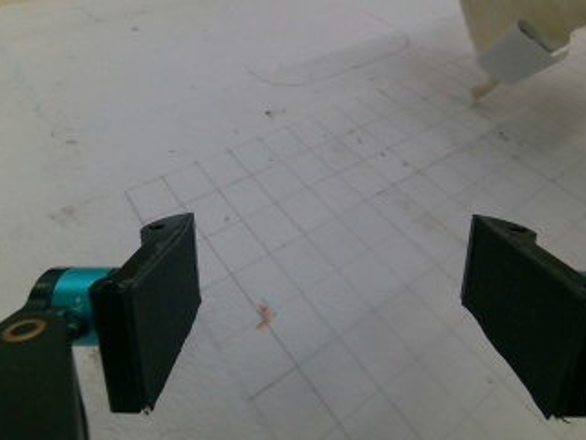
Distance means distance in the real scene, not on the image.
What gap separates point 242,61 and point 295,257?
0.179m

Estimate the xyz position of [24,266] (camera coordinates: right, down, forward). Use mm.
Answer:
(-112, 19, 163)

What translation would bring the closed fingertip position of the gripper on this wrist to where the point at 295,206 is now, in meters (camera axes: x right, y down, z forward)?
(-0.009, -0.013, 0.085)

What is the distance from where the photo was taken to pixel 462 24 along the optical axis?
1.201ft

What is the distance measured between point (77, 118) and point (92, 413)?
17.4 centimetres

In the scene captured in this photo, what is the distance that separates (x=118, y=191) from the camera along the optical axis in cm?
19.6

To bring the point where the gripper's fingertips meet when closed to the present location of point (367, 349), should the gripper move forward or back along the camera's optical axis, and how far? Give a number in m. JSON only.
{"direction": "forward", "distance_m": 0.038}

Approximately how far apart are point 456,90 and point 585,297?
0.830 feet

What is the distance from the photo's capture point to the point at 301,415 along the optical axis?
13.3 cm

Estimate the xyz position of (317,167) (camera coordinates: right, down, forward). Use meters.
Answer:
(0.013, -0.029, 0.218)

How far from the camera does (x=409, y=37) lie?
341 millimetres

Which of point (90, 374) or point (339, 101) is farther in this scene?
point (339, 101)

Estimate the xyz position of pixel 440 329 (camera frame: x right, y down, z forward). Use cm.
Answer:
(5.9, 4.4, 15.8)

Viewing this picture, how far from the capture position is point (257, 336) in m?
0.151

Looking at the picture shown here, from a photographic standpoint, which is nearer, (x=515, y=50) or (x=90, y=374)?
(x=90, y=374)

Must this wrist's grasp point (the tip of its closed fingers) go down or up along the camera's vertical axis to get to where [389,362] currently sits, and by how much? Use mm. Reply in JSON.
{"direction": "down", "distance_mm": 47}

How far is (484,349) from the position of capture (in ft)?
0.506

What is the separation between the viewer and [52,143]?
216 mm

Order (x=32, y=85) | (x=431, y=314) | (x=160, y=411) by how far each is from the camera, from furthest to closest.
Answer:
(x=32, y=85), (x=431, y=314), (x=160, y=411)

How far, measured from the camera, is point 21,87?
251 millimetres

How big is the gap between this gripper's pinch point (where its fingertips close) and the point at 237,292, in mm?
65

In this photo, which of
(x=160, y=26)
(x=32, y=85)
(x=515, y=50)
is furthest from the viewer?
(x=160, y=26)

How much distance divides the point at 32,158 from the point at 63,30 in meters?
0.157

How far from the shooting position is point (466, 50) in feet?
1.094

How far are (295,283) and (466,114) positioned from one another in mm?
178

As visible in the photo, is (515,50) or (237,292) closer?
(237,292)

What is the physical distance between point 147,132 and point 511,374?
0.214 m
